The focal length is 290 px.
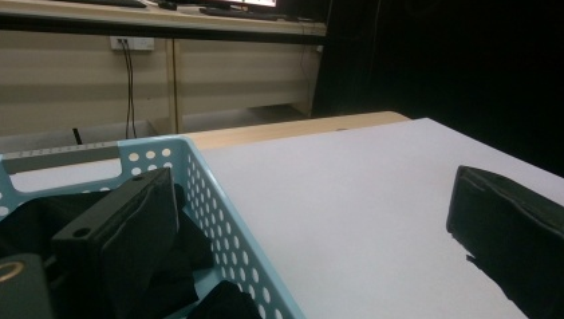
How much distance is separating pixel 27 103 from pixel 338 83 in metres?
1.405

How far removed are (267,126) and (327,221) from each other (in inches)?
11.88

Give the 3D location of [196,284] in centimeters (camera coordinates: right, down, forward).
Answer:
(-7.2, 10.5, 24.0)

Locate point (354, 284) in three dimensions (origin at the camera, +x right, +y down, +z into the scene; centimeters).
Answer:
(6.6, 11.5, 26.5)

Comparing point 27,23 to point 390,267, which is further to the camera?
point 27,23

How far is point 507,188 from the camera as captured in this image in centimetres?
7.3

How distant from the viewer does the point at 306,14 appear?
5.945 ft

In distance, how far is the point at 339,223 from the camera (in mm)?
336

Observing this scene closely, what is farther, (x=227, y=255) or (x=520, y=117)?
(x=520, y=117)

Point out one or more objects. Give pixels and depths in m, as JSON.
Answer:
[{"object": "basket", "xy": [221, 220], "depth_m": 0.220}, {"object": "cloth", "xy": [190, 271], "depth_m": 0.223}]

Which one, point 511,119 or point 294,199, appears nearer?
point 294,199

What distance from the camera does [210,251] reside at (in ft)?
0.820

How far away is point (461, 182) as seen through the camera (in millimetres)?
83

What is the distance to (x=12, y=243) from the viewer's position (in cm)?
19.7

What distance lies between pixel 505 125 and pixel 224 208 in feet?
3.385

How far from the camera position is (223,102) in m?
1.641

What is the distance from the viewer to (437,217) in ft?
1.220

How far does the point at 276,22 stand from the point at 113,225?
168.7 centimetres
